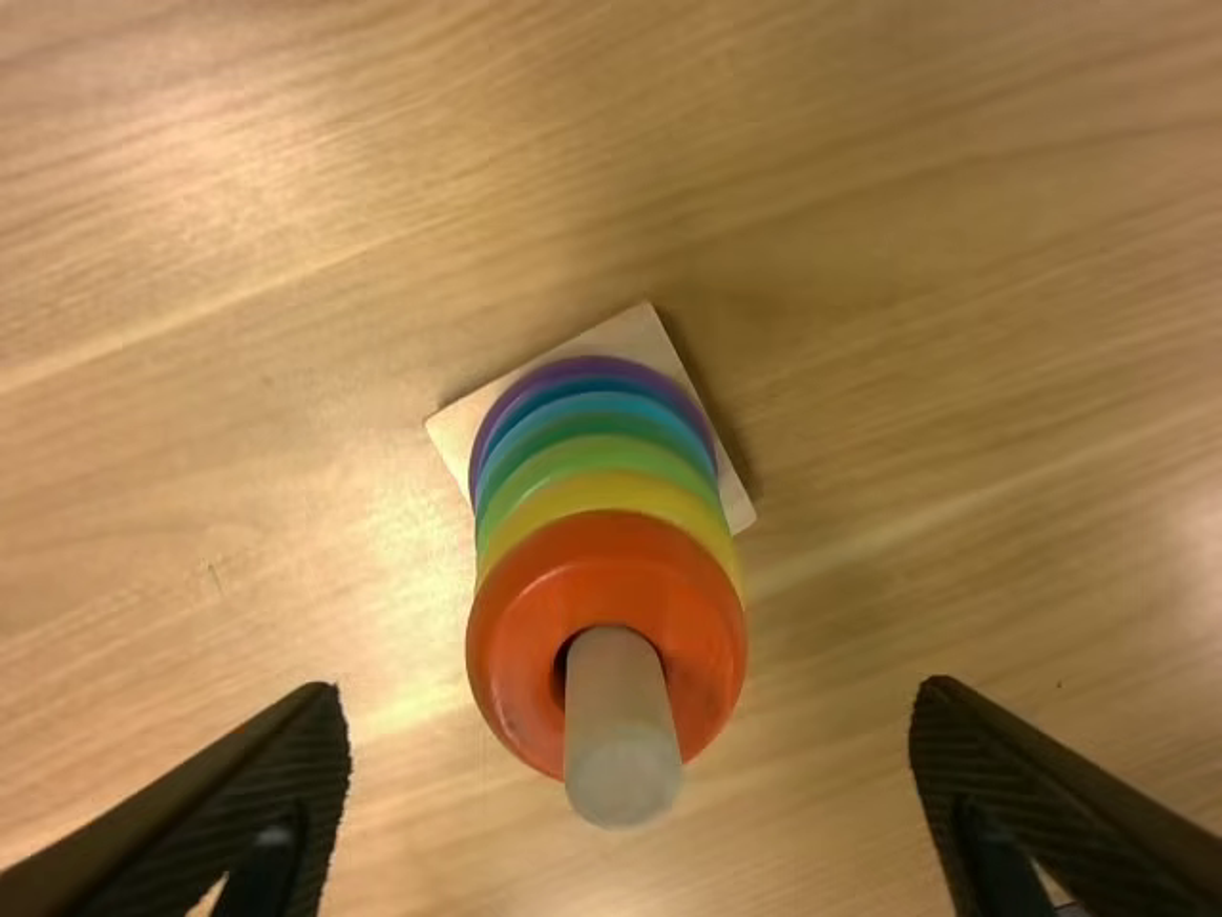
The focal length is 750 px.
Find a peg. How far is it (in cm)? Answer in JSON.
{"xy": [621, 734], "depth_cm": 8.9}
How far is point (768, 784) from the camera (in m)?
0.297
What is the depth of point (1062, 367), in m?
0.269
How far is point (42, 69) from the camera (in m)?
0.234
